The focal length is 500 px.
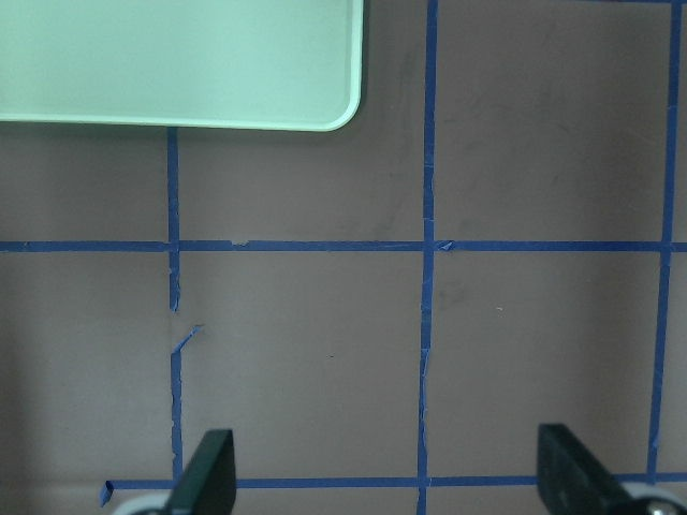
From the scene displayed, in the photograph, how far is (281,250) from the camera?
47.8 cm

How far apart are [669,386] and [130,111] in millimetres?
592

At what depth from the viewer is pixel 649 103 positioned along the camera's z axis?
478 mm

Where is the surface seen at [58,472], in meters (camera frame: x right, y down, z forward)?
(-0.281, 0.209, 0.486)

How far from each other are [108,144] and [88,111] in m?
0.035

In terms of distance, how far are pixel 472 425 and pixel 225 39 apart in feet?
1.446

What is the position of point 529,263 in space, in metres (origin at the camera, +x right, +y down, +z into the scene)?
(0.181, 0.004, 0.487)

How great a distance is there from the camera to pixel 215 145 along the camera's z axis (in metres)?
0.468

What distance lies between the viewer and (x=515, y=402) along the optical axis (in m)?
0.497

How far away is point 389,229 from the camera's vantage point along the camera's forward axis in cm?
48.0

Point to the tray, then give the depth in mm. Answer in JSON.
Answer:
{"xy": [173, 59], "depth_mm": 459}

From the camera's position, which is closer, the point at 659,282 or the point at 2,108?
the point at 2,108

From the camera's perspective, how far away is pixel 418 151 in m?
0.475

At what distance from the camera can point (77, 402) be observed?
1.581ft

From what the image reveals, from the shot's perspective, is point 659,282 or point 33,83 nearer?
point 33,83

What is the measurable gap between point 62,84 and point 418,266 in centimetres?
37.2

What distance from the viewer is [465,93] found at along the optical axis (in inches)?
18.58
